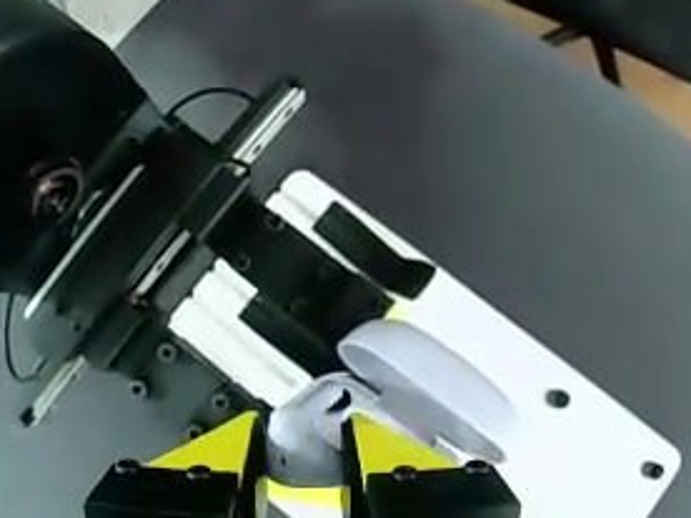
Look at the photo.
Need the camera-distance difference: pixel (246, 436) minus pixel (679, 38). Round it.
-61 cm, approximately.
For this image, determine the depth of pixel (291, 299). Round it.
Estimated at 14 cm.
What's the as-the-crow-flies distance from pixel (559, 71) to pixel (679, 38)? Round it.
I'd say 62 cm.
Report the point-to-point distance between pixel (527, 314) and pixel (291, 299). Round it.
Somewhere around 19 cm.
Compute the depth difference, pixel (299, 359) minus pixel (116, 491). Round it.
Roughly 18 cm farther from the camera.
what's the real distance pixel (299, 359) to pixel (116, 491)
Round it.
About 18 cm apart.
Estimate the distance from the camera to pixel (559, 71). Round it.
It's 33 cm away.
